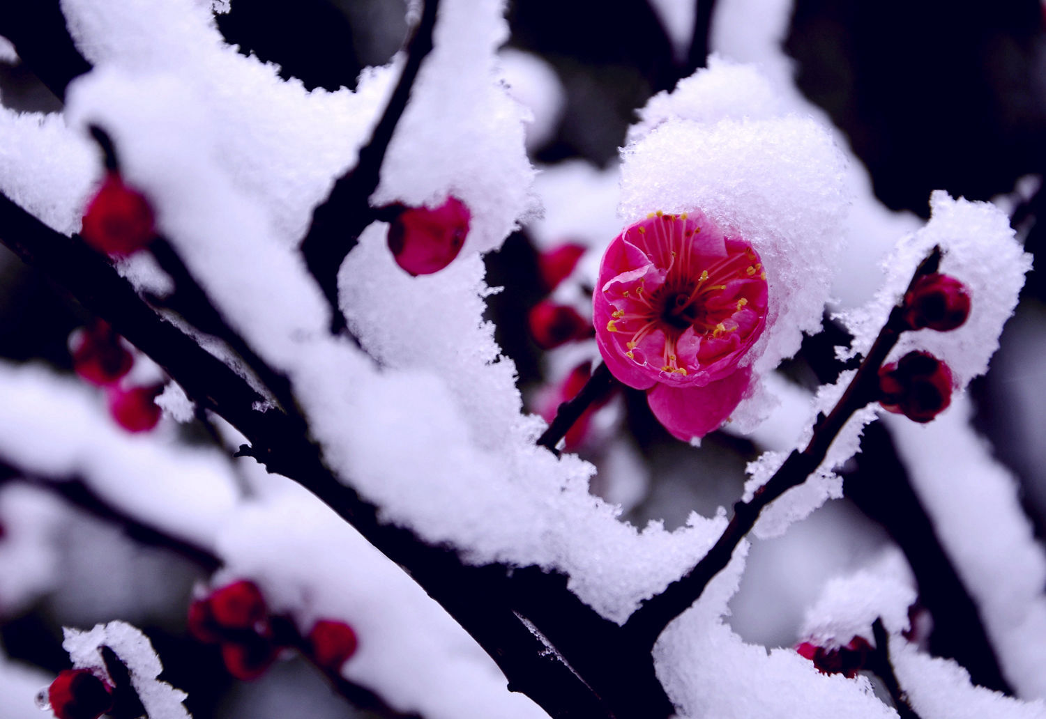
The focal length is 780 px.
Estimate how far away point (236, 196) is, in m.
0.094
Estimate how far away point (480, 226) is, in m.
0.096
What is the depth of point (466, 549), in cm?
8.5
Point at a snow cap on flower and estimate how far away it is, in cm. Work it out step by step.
Location: (745, 198)
Edges: (692, 79), (807, 329)
Size in pixels = sqrt((807 - 692)^2 + (329 - 79)^2) = 275 px
Real size ≈ 3.3 cm
Depth = focal length * real size / size in pixels = 780 * 3.3 / 275 = 9.4 cm
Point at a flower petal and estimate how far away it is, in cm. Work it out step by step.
Location: (698, 405)
Edges: (655, 416), (747, 388)
Size in pixels = sqrt((747 - 655)^2 + (416 - 388)^2) = 96 px
Real size ≈ 1.1 cm
Depth = focal length * real size / size in pixels = 780 * 1.1 / 96 = 8.9 cm
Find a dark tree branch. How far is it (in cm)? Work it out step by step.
Location: (775, 486)
Edges: (643, 643), (938, 251)
Size in pixels = sqrt((938 - 643)^2 + (643 - 251)^2) = 491 px
Real size ≈ 5.1 cm
Depth = focal length * real size / size in pixels = 780 * 5.1 / 491 = 8.1 cm
